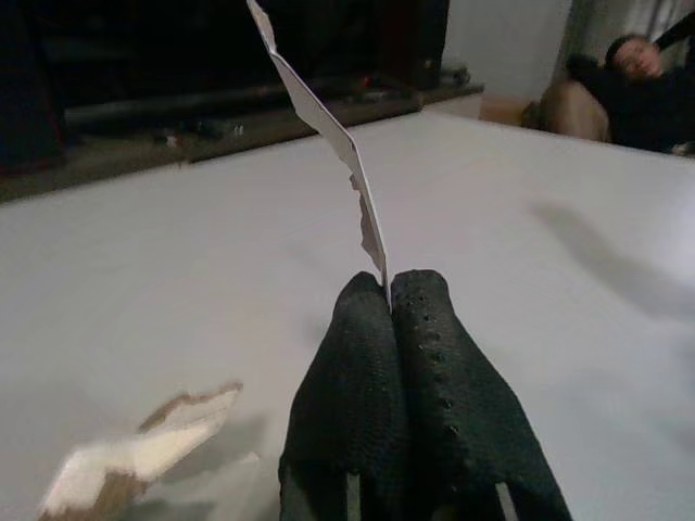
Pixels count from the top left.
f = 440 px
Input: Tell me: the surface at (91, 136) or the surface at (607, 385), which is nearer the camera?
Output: In the comparison between the surface at (91, 136) and the surface at (607, 385), the closer to the camera is the surface at (607, 385).
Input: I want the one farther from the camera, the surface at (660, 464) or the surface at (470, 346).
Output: Checking the surface at (660, 464) against the surface at (470, 346), the farther from the camera turns out to be the surface at (660, 464).
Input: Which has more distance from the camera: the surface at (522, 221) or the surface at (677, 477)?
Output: Given the surface at (677, 477) and the surface at (522, 221), the farther one from the lens is the surface at (522, 221).
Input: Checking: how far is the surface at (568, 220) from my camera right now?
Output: The camera is separated from the surface at (568, 220) by 45.1 cm.
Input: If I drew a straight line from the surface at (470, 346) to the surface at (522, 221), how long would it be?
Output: The actual distance between the surface at (470, 346) and the surface at (522, 221) is close to 40.9 cm.
